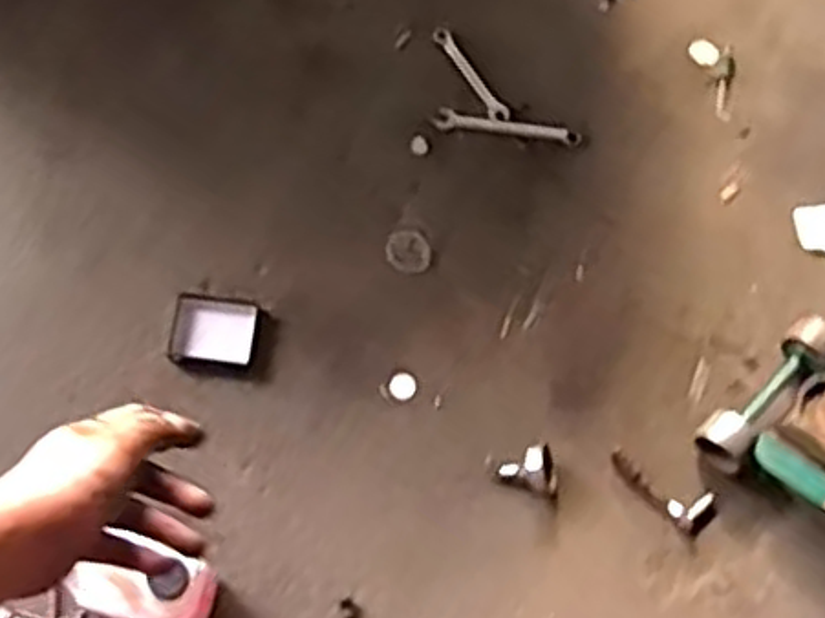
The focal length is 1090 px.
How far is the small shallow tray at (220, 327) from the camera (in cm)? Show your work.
Edges: (171, 327), (258, 339)
True size ≈ 12.0 cm
Size in pixels = sqrt((258 - 171)^2 + (339 - 327)^2) = 88 px
Depth = focal length * true size / size in pixels = 1090 * 12.0 / 88 = 148.6 cm
